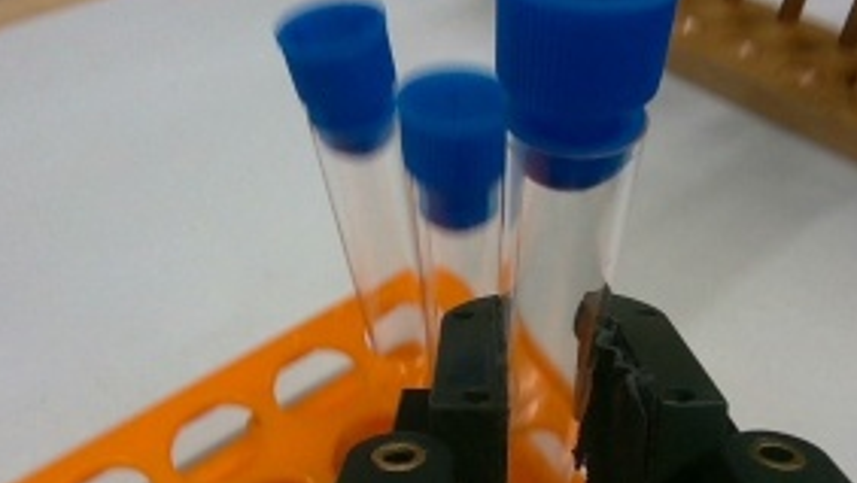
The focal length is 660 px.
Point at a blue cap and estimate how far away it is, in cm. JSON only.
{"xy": [332, 34], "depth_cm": 9.6}
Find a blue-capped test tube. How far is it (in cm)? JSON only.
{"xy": [451, 95], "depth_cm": 8.8}
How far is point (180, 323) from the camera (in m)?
0.211
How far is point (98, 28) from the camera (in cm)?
33.1
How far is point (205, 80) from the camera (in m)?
0.301
